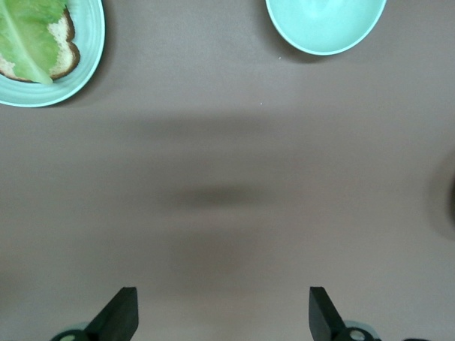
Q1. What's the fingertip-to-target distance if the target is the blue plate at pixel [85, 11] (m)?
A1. 0.350

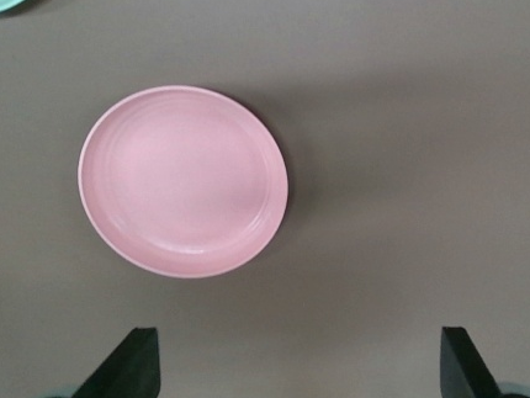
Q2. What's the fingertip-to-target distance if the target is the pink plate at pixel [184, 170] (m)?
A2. 0.347

